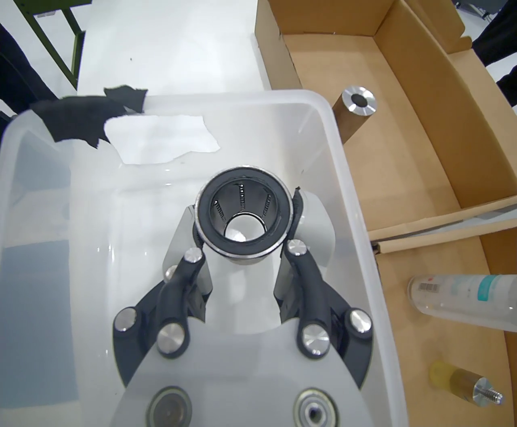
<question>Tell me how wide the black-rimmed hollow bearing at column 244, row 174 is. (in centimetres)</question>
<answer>5.1</answer>
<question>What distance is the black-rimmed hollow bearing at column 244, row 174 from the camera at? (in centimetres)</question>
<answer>11.1</answer>
